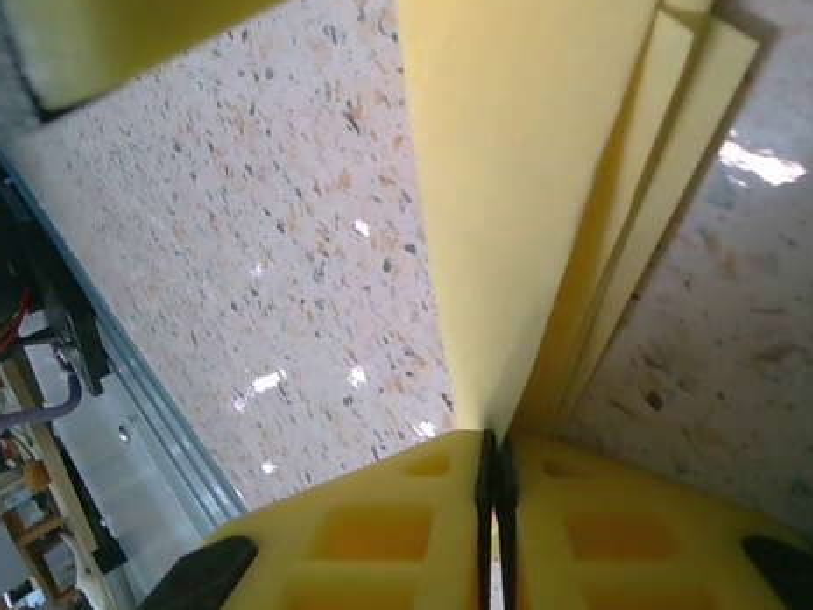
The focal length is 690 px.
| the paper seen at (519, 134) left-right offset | right by 0.2 cm |
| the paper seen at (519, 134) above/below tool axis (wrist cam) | up by 4.8 cm |
